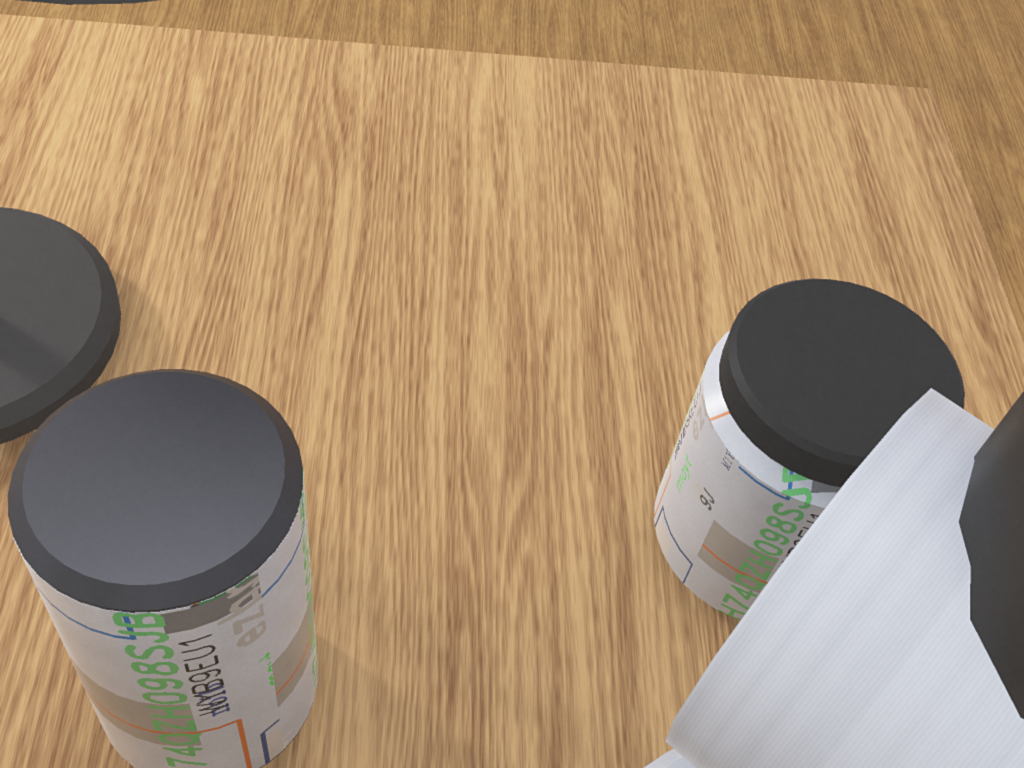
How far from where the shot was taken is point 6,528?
0.386 m

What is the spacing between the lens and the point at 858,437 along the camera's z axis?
0.319 meters

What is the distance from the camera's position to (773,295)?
13.74 inches

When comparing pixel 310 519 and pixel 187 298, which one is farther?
pixel 187 298

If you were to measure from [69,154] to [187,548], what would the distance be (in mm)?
302

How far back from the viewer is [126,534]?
25.4 centimetres

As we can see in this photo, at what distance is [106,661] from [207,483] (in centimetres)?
5.1

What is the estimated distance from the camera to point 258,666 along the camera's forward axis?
0.959 feet

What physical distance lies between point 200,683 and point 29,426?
162 mm

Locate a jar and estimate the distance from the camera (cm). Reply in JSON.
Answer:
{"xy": [788, 427], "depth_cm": 31.9}

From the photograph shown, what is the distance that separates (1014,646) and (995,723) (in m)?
0.011

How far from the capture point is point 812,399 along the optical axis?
12.83 inches

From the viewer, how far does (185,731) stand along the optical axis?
0.304m

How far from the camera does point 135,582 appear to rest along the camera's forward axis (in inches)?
9.74

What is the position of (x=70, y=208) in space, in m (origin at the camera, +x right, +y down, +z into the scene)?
(-0.182, -0.072, 0.477)

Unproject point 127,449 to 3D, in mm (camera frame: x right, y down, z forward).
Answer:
(-89, 15, 267)

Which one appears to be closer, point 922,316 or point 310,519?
point 310,519

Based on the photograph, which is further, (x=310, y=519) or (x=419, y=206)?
(x=419, y=206)
